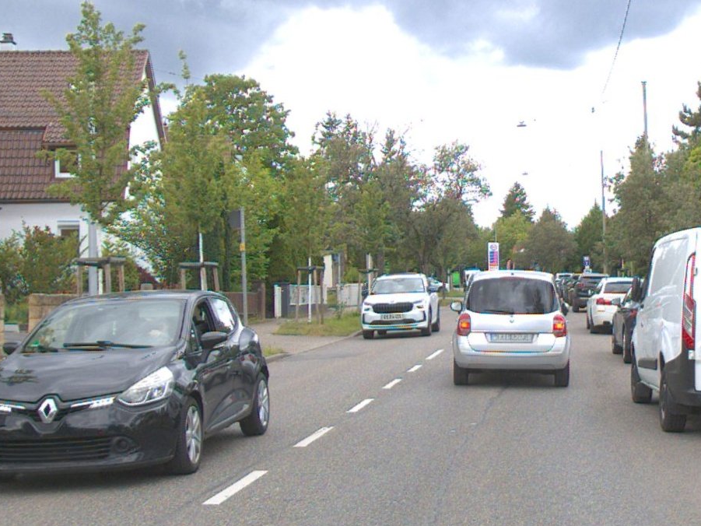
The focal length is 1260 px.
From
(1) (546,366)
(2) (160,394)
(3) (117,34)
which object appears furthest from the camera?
(3) (117,34)

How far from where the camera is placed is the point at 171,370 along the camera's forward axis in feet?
33.5

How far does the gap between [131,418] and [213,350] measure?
1.37 metres

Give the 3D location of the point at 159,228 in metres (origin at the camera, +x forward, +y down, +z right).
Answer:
(40.56, -1.04, -5.95)

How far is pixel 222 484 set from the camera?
9.58 metres

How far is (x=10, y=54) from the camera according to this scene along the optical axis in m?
52.9

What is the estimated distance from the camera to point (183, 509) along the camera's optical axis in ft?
28.0

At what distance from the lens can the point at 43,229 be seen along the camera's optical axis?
47741mm

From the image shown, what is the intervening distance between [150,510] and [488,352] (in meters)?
8.59

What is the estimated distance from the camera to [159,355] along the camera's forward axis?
33.9ft

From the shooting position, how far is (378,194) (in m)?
54.3

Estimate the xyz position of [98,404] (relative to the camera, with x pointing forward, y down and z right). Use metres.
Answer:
(9.44, 0.98, -1.83)

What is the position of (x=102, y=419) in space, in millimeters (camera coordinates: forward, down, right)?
(9649, 1110, -1842)

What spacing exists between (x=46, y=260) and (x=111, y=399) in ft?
103

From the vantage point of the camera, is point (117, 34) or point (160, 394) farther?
point (117, 34)

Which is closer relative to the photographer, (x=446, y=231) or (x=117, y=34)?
(x=117, y=34)

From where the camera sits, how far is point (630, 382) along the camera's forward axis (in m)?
18.5

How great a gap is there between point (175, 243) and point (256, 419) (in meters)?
28.1

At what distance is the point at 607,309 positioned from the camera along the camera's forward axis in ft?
107

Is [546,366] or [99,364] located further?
[546,366]

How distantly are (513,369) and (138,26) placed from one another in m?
8.47

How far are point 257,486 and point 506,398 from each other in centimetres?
721

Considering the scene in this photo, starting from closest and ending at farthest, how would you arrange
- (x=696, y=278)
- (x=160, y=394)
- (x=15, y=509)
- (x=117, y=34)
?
(x=15, y=509), (x=160, y=394), (x=696, y=278), (x=117, y=34)
